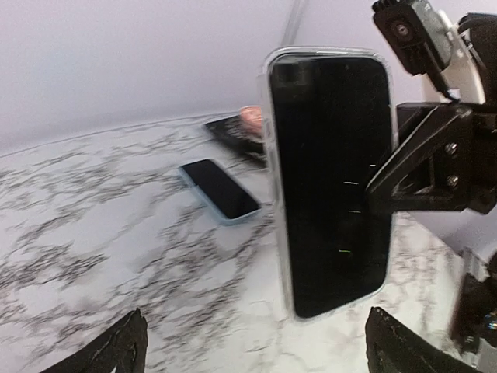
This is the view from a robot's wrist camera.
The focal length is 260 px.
From the fingertips, how would one move along the gripper's axes to arrive at the phone at pixel <330, 126>? (in metres)
=> Shift 0.036 meters right, 0.066 meters up and 0.059 meters forward.
What's the sideways correction so the jaws line up with the light blue case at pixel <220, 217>? (in metres)
=> From here, 0.050 meters left.
the depth at the light blue case? (in metres)
=> It's about 0.375 meters away.
